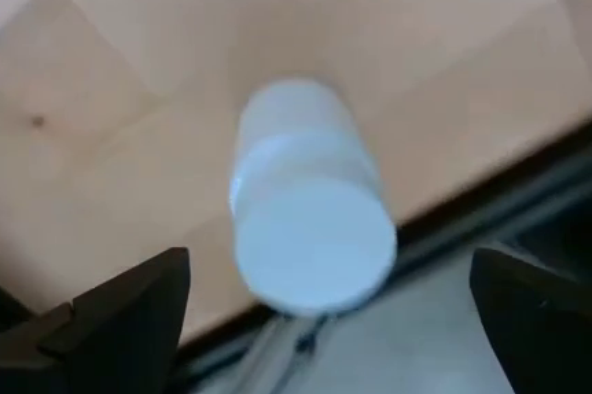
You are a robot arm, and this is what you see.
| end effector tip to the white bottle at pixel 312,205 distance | 2.2cm. |
